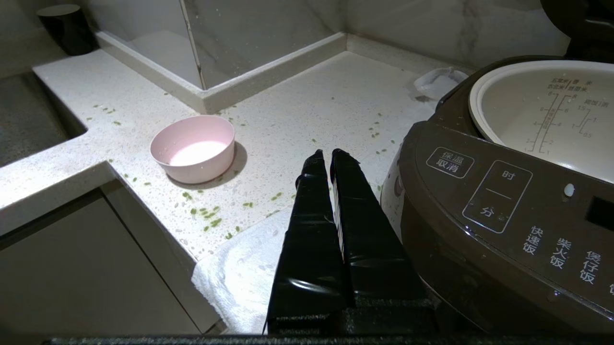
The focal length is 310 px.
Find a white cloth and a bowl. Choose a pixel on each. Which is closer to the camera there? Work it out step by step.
White cloth: pixel (233, 274), depth ≈ 33.9 cm
Bowl: pixel (193, 145), depth ≈ 50.7 cm
Depths: 33.9 < 50.7
Closer: white cloth
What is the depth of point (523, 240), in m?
0.142
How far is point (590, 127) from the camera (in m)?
0.345
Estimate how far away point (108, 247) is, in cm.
59.1
